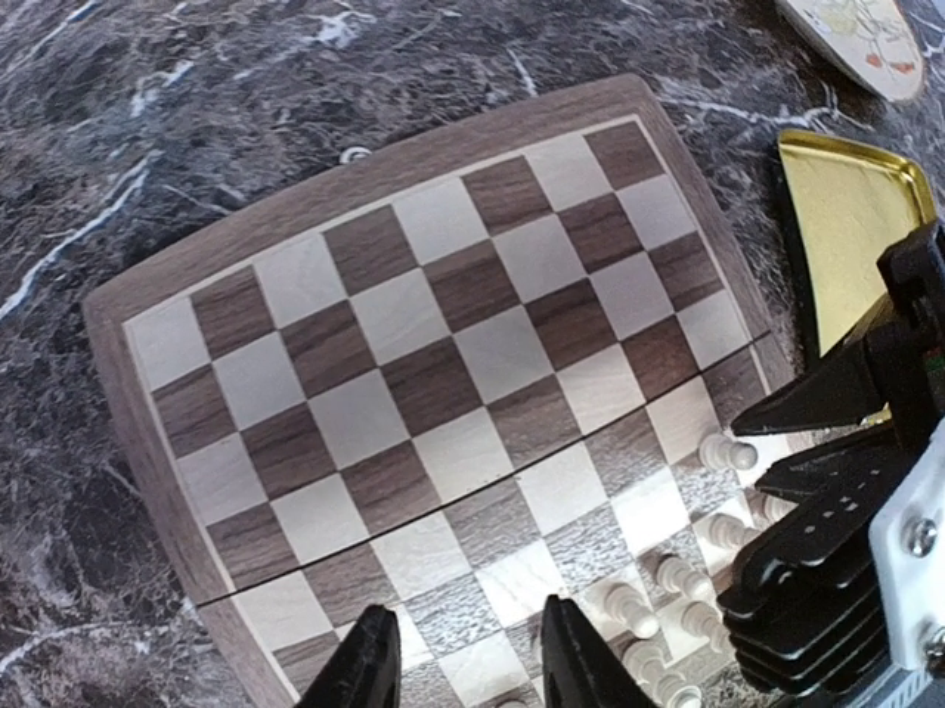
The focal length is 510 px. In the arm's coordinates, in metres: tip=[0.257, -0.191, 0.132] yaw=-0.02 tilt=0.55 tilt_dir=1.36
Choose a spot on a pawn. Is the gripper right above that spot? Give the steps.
Pawn: pixel (625, 605)
Spot straight below the gripper: (441, 527)
Error right in the image ≈ 0.072 m
Error up in the image ≈ -0.037 m
Image right, in the arm's axes = (cos(yaw), sin(yaw)) = (cos(-0.02), sin(-0.02)) = (1.000, -0.020)
Image up, in the arm's axes = (-sin(yaw), cos(yaw)) = (0.020, 1.000)
Move = error right × image right + error up × image up = 0.072 × (1.000, -0.020) + (-0.037) × (0.020, 1.000) = (0.071, -0.038) m
Target = tip + move = (0.257, -0.191) + (0.071, -0.038) = (0.328, -0.229) m
Length of the move = √(0.071² + (-0.038)²) = 0.081 m
Lined up (within 0.02 m)? 0.081 ≥ 0.02, so no
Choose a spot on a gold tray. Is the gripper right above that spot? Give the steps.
Gold tray: pixel (861, 195)
Spot straight below the gripper: (441, 527)
Error right in the image ≈ 0.282 m
Error up in the image ≈ 0.175 m
Image right, in the arm's axes = (cos(yaw), sin(yaw)) = (cos(-0.02), sin(-0.02)) = (1.000, -0.020)
Image up, in the arm's axes = (-sin(yaw), cos(yaw)) = (0.020, 1.000)
Move = error right × image right + error up × image up = 0.282 × (1.000, -0.020) + 0.175 × (0.020, 1.000) = (0.285, 0.169) m
Target = tip + move = (0.257, -0.191) + (0.285, 0.169) = (0.542, -0.022) m
Length of the move = √(0.285² + 0.169²) = 0.331 m
Lined up (within 0.02 m)? 0.331 ≥ 0.02, so no
